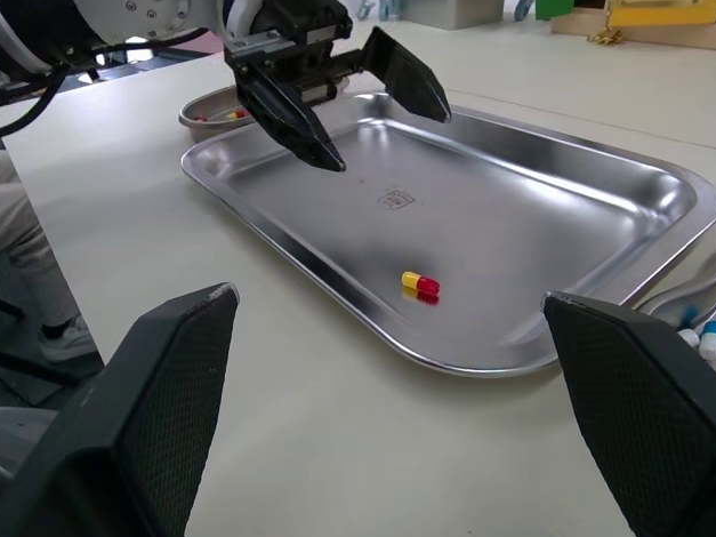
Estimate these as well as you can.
Operator: Give me the range from the camera to pixel <113, 299>. Reply in plain English.
Robot: The camera is 24.9 centimeters from pixel <113, 299>.
Operator: Pick the nearer of pixel <128, 243> and pixel <196, 137>. Reply in plain English.
Robot: Pixel <128, 243>, it seems.
Operator: Please tell me the depth of pixel <668, 150> as seen from the camera. Reply in plain English.
Robot: It's about 32.0 centimeters away.
